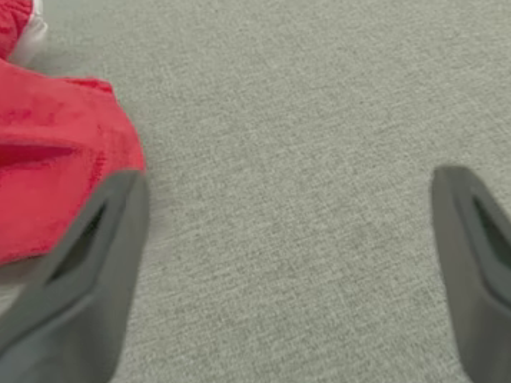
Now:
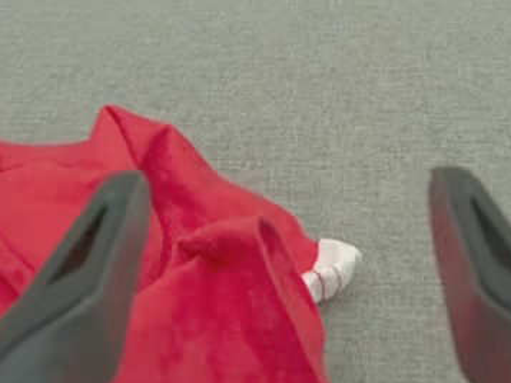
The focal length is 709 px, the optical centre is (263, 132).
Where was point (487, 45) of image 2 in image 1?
[92, 19]
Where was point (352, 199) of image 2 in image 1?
out of view
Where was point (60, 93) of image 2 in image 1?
out of view
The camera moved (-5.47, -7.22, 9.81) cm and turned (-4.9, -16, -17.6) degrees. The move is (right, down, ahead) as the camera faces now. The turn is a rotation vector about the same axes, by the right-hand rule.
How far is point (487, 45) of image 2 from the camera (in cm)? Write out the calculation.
Match in image 1: (92, 19)
Lens distortion: small
Without the rotation = (92, 19) rotated by (4.9, 16, 17.6) degrees = (340, -57)
Disparity in x = 340 - 487 = -147 px
Pixels from centre = 340 - 263 = 77 px
Depth = (focal length × move right - pixels from centre × move ahead) / disparity = (709 × (-5.47) - 77 × 9.81) / (-147) = (-3878.23 - 755.37) / (-147) = -4633.6 / (-147) = 31.5 cm
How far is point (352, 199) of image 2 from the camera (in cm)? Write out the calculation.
Match in image 1: out of view, so can't triangulate
Estimated depth ≈ 24.0 cm
